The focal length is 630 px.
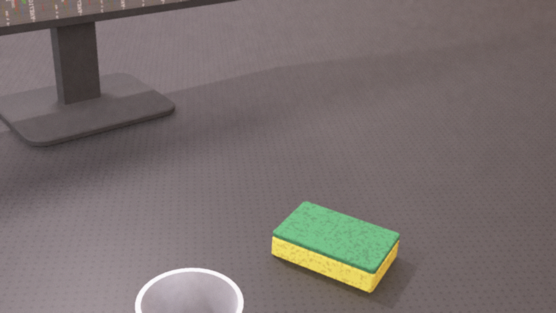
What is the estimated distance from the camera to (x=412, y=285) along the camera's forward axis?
612 mm

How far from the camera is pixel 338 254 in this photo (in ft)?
1.969

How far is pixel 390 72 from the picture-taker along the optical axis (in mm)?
1131

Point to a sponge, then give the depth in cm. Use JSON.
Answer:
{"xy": [336, 245], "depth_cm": 61.3}

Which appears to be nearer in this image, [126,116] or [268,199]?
[268,199]

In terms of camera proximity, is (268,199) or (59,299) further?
(268,199)

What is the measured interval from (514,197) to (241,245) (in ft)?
1.140

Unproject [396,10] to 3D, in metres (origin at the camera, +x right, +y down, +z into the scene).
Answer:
(0.281, -0.346, 1.504)

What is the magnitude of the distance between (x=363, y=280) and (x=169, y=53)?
689 mm

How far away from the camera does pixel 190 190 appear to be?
2.423 feet

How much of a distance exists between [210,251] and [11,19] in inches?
16.15

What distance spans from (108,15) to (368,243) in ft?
1.646

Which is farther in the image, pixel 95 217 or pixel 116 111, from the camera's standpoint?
pixel 116 111

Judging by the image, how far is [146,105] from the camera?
91.9cm

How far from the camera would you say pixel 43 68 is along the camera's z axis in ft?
3.436

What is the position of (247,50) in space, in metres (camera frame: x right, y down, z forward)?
(-0.058, -0.198, 1.188)

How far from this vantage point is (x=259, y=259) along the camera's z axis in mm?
633

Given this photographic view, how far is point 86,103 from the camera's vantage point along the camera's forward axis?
91.2 cm
